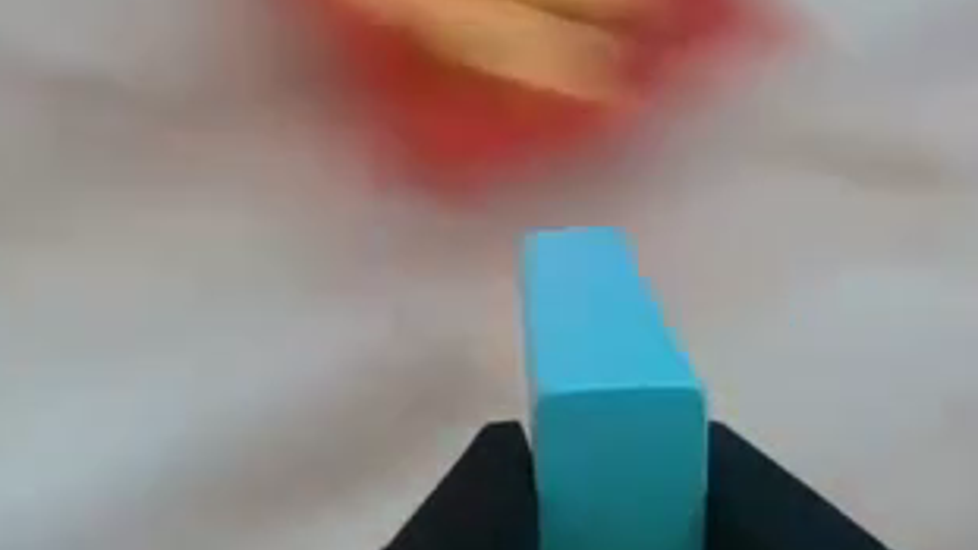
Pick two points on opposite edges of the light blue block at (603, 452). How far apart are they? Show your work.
Actual span ≈ 1.4 cm
Endpoints: (536, 456), (705, 448)
Span in the image = √((705 − 536)² + (456 − 448)²) = 169 px
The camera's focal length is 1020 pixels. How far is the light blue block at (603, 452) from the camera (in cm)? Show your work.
Distance from the camera = focal length × actual span / span in the image = 1020 × 1.4 / 169 = 8.4 cm
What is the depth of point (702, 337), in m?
0.31
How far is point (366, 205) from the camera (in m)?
0.28
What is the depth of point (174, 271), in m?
0.26
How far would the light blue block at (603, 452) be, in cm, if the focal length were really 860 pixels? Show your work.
Distance from the camera = focal length × actual span / span in the image = 860 × 1.4 / 169 = 7.1 cm
